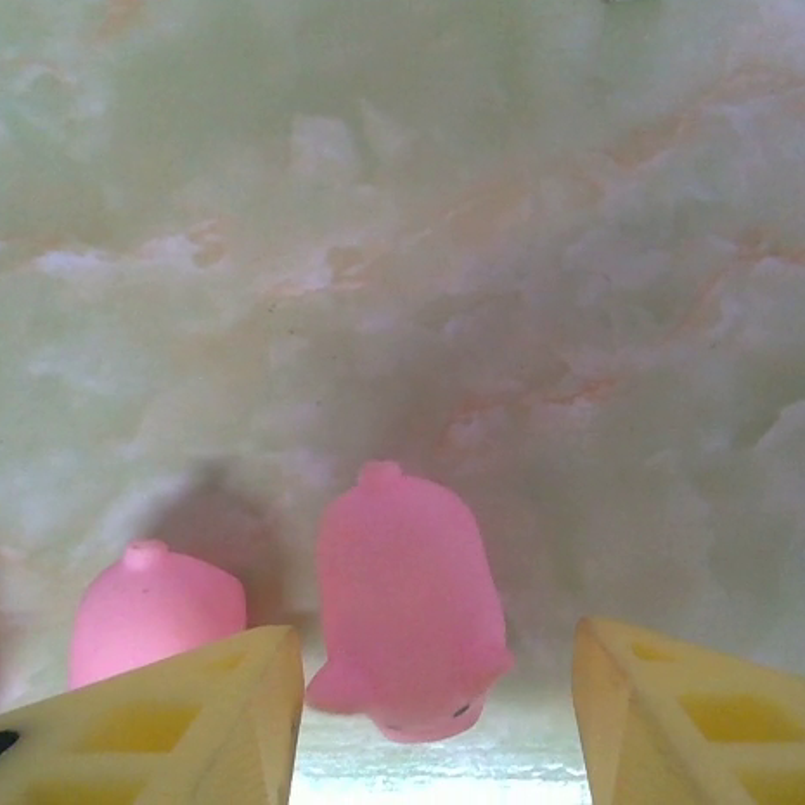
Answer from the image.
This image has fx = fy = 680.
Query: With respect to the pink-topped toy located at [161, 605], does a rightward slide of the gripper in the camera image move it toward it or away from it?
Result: away from it
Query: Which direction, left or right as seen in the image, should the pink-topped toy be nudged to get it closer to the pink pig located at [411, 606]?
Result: right
